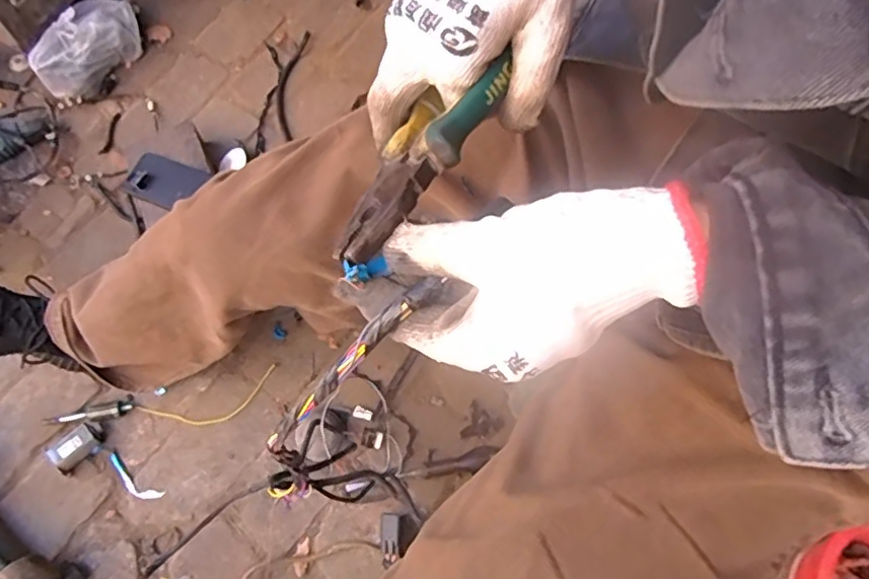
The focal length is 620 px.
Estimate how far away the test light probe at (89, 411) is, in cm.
84.5
